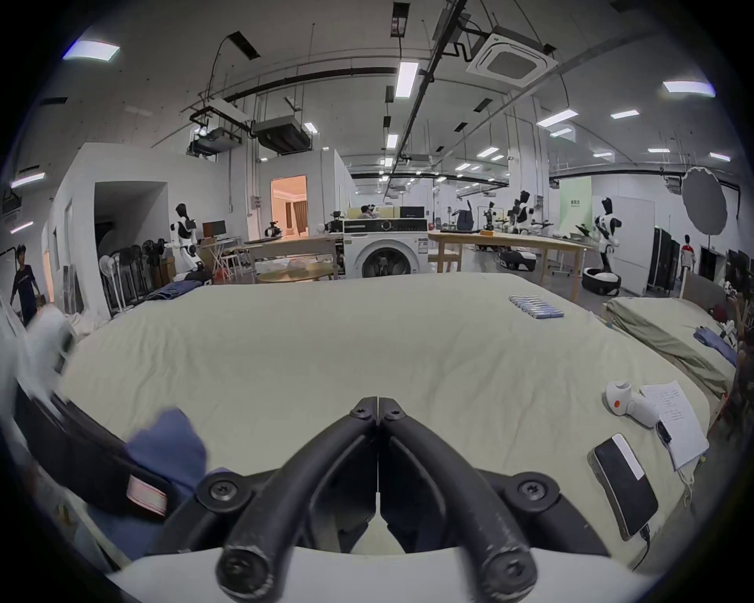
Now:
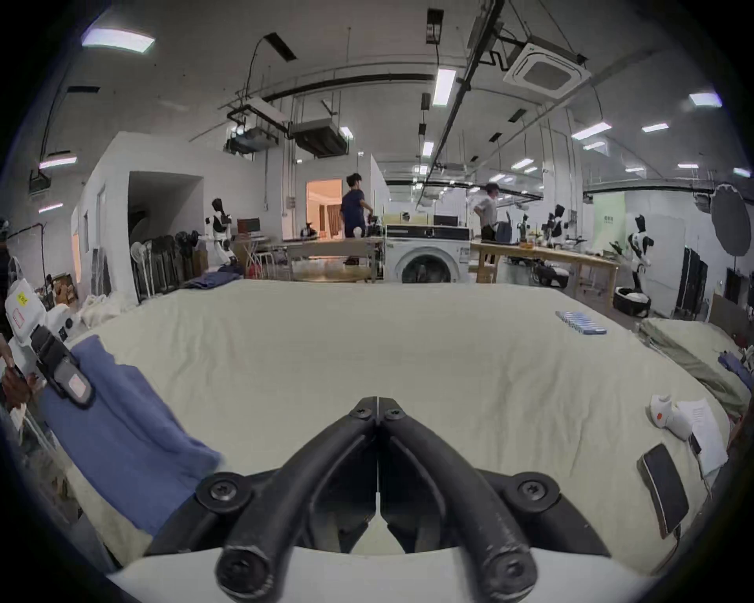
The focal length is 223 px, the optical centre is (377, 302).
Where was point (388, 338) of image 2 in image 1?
[331, 336]
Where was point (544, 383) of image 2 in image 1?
[485, 374]
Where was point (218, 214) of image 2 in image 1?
[183, 220]
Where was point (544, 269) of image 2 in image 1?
[511, 254]
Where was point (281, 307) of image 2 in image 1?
[237, 312]
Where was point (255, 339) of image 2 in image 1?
[211, 346]
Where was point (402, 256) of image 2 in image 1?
[361, 250]
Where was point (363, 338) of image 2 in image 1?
[308, 338]
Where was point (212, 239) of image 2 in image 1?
[178, 245]
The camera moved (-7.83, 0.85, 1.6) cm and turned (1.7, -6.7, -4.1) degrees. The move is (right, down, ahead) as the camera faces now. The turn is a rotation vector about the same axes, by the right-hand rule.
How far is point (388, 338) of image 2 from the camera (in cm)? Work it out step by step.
In image 1: (331, 336)
Lens distortion: small
Without the rotation = (331, 336) rotated by (-1.7, 6.7, 4.1) degrees = (355, 340)
Parallax in x = 355 - 388 = -33 px
Pixels from centre = 355 - 377 = -22 px
Depth = (focal length * move right - pixels from centre * move ahead) / parallax = (223 * (-7.83) - (-22) * 1.6) / (-33) = (-1746.09 - (-35.2)) / (-33) = -1710.89 / (-33) = 51.8 cm
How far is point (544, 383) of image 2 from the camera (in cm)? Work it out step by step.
In image 1: (485, 374)
Lens distortion: too large to triangulate
Depth by eye: about 31.9 cm
